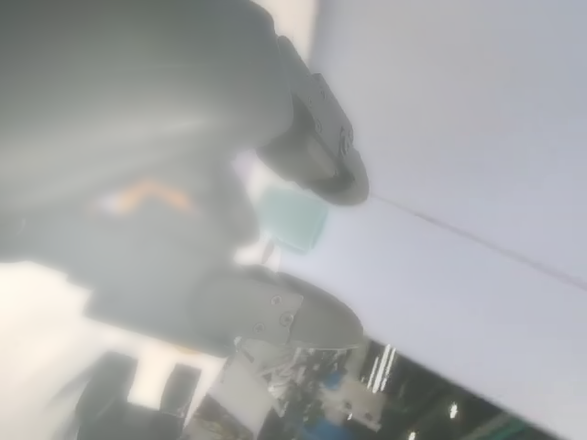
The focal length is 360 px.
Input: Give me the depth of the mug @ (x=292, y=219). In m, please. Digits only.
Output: 0.520
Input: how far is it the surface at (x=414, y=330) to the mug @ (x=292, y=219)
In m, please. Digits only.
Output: 0.404
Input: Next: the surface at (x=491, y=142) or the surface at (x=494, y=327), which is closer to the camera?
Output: surface at (x=491, y=142)
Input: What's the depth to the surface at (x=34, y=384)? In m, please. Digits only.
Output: 0.246
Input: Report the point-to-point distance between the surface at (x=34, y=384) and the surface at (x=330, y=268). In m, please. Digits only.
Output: 0.568
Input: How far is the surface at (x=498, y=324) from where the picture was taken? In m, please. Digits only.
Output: 0.633
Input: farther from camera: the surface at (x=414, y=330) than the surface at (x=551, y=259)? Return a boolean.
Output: true
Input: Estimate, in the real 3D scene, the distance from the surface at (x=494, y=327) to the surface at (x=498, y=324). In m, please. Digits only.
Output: 0.012
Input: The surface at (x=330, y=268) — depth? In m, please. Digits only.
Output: 0.756
